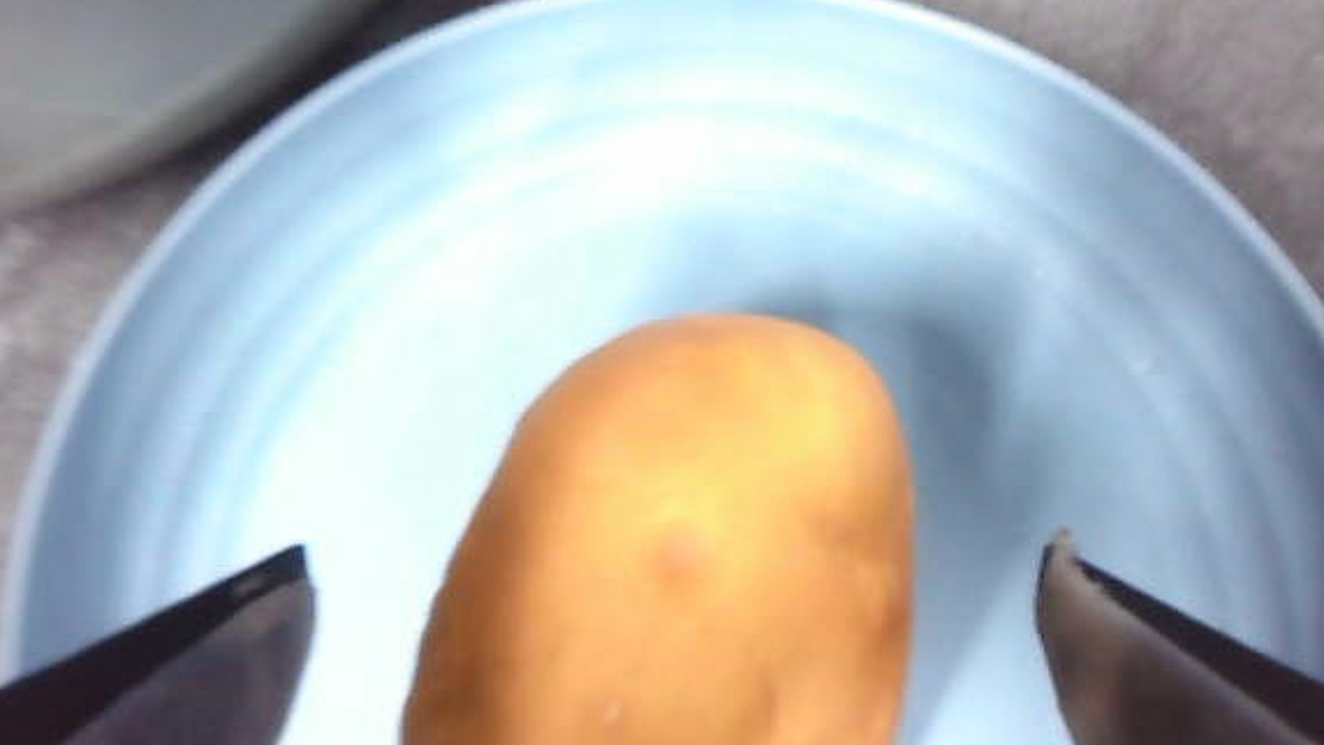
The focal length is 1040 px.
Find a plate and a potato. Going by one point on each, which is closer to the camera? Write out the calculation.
Plate: pixel (616, 144), depth: about 17.0 cm
Potato: pixel (672, 609), depth: about 11.0 cm
Comparison: 11.0 < 17.0
Answer: potato
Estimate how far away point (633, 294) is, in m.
0.172
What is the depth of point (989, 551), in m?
0.160
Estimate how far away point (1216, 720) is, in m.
0.083
